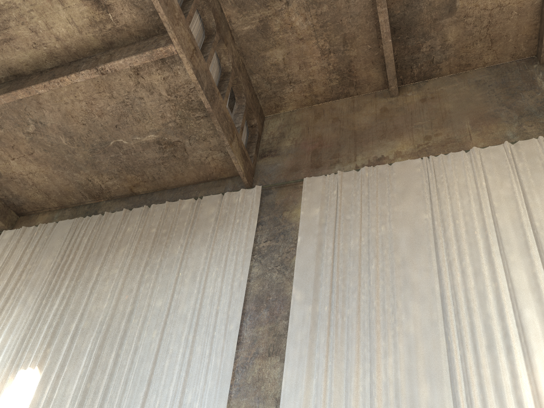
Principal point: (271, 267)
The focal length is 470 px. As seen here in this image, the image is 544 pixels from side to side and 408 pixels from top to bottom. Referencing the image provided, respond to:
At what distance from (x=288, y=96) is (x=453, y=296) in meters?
7.02

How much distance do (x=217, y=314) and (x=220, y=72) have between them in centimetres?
572

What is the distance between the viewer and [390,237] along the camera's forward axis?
8.53 meters

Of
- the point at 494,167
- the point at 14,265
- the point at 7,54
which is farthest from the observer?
the point at 14,265

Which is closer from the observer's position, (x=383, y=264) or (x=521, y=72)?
(x=383, y=264)

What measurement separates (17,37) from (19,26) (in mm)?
263

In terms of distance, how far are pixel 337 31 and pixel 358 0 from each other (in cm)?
76

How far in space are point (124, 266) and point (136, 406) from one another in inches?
137

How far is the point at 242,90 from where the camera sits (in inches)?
437

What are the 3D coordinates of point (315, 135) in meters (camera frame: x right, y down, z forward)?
(1.05, -3.17, 11.27)

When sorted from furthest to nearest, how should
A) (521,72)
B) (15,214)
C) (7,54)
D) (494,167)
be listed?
(15,214) > (521,72) > (7,54) > (494,167)

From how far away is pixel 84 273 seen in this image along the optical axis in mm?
10701

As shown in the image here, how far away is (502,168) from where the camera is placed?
8.63m

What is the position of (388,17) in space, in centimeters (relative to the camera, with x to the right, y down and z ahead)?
(246, -526, 985)

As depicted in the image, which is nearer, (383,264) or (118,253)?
(383,264)

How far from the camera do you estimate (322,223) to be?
365 inches

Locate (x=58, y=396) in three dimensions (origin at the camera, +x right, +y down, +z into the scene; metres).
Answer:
(-4.02, 2.43, 8.77)

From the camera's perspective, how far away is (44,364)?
31.2 ft

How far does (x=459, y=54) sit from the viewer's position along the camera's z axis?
10593 mm

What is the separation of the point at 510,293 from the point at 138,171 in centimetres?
865

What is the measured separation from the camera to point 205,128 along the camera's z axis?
10.3m

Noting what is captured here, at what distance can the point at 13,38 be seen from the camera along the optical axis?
9.01 meters

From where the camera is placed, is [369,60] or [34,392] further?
[369,60]
